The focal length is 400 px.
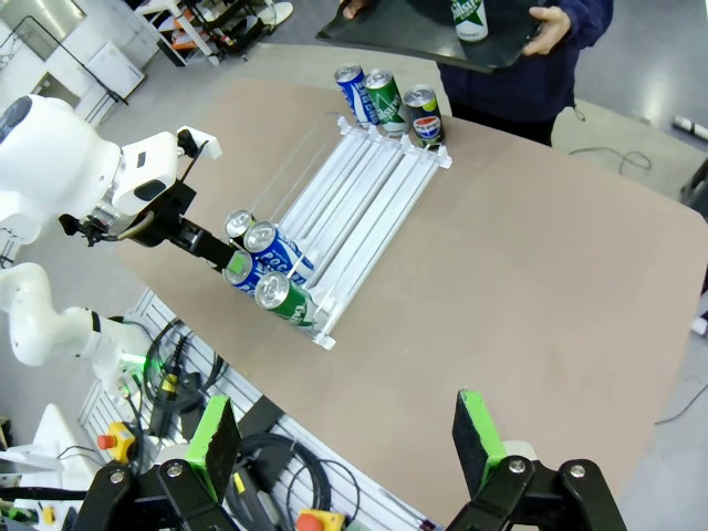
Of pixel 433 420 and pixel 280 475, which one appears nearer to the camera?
pixel 433 420

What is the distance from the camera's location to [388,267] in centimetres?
63.1

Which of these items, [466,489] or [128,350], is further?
[128,350]

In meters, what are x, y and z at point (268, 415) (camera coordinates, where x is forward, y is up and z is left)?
(0.754, -0.277, 0.172)

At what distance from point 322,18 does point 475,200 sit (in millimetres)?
2642

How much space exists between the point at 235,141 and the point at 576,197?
74.6cm

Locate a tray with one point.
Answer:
(387,38)

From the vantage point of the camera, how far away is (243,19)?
2.643 metres

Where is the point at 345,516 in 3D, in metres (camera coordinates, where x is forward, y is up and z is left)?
(0.641, -0.436, 0.017)

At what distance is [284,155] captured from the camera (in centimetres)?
81.2

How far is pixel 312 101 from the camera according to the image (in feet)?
2.797

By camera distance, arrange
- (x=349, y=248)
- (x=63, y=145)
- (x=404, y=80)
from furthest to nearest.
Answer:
(x=404, y=80)
(x=349, y=248)
(x=63, y=145)

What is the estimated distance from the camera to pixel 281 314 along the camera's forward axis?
538mm

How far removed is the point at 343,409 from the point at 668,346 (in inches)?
19.08

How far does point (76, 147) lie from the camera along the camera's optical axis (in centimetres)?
29.5

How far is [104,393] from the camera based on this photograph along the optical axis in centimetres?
95.1

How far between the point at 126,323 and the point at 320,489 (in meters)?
0.695

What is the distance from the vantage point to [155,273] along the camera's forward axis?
83.1 cm
